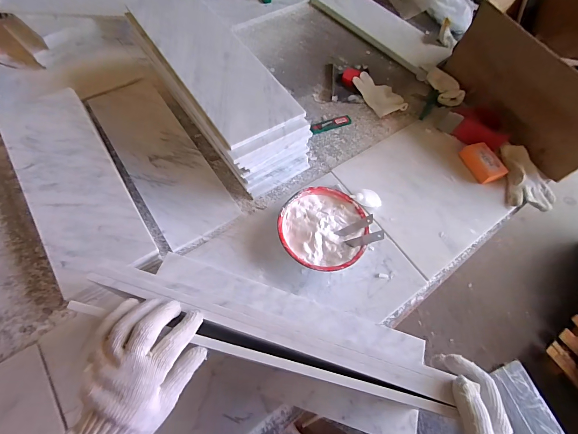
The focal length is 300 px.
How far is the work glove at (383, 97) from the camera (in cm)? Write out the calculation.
Endpoints: (361, 72), (396, 111)
Real size ≈ 14.1 cm
Apparent size = √((396 - 361)² + (111 - 72)²) = 52 px
Distance from the camera = focal length × real size / apparent size = 300 × 14.1 / 52 = 81.3 cm
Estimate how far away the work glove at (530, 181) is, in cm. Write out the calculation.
Endpoints: (518, 145), (518, 206)
Real size ≈ 14.4 cm
Apparent size = 206 - 145 = 61 px
Distance from the camera = focal length × real size / apparent size = 300 × 14.4 / 61 = 70.8 cm
